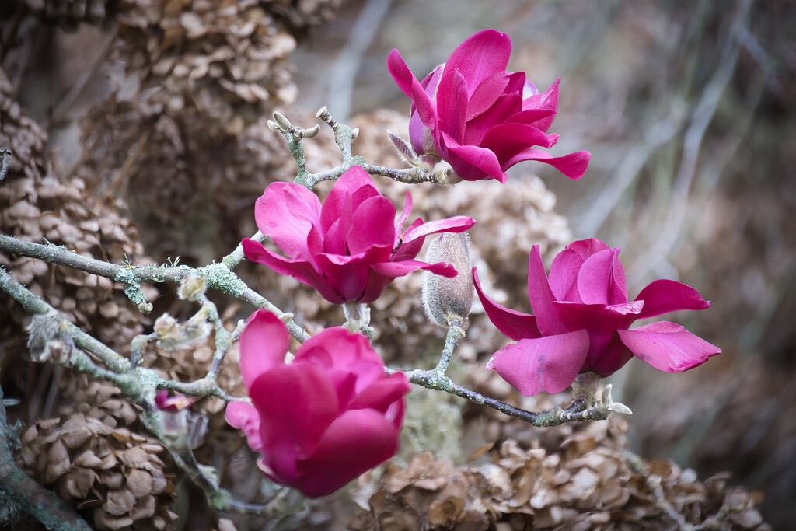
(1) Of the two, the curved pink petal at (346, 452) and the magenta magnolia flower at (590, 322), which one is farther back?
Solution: The magenta magnolia flower
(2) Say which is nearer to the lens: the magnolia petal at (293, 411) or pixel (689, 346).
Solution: The magnolia petal at (293, 411)
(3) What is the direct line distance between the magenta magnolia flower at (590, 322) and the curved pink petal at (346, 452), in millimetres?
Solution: 150 mm
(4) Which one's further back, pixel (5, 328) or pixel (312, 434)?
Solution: Pixel (5, 328)
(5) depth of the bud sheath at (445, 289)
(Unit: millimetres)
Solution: 450 mm
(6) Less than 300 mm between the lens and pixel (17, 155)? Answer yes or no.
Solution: No
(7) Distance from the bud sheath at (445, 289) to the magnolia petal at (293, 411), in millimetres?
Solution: 147 mm
